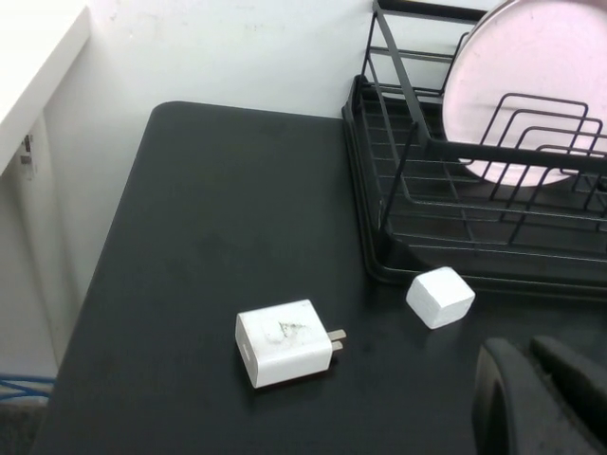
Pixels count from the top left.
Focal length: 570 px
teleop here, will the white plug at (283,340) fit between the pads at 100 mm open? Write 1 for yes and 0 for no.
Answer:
1
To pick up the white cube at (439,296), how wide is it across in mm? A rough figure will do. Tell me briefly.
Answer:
Maybe 45 mm.
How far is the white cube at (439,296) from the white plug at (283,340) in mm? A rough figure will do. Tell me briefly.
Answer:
~130 mm
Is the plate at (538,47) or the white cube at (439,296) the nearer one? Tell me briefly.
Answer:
The white cube, it seems.
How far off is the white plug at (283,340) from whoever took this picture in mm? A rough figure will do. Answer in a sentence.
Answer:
It's roughly 370 mm from the lens.
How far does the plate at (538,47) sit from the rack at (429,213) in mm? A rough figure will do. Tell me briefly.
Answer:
Close to 185 mm.
